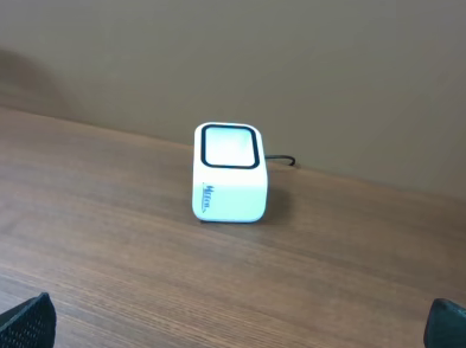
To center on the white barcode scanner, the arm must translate left.
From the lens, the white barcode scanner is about 0.46 m away.
